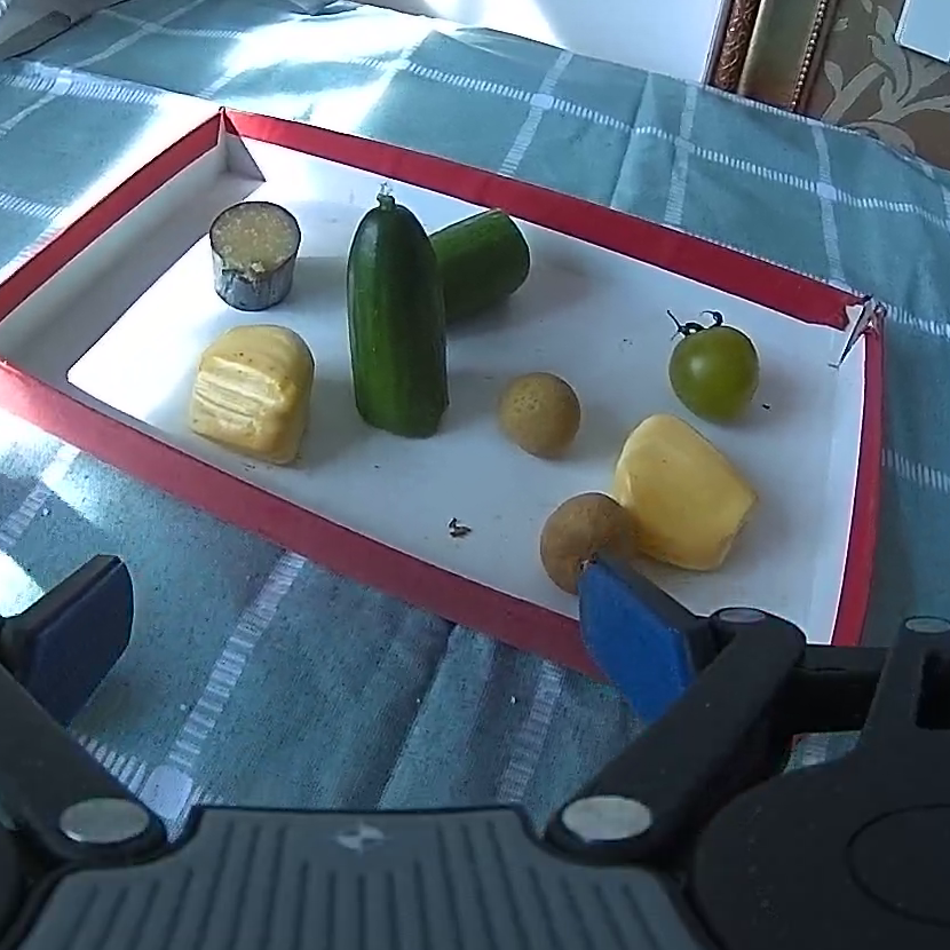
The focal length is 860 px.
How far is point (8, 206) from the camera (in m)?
0.398
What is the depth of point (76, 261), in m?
0.336
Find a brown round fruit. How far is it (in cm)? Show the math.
Pixel: (591, 523)
Edge pixels: (542, 565), (625, 510)
Apparent size = √((625 − 542)² + (565 − 510)²) = 100 px
True size ≈ 3.0 cm
Depth = focal length × true size / apparent size = 860 × 3.0 / 100 = 25.8 cm
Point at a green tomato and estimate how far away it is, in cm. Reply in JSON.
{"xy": [711, 358], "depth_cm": 29.4}
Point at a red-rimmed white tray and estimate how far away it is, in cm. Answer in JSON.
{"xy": [88, 342], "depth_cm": 32.7}
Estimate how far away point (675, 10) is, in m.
0.637
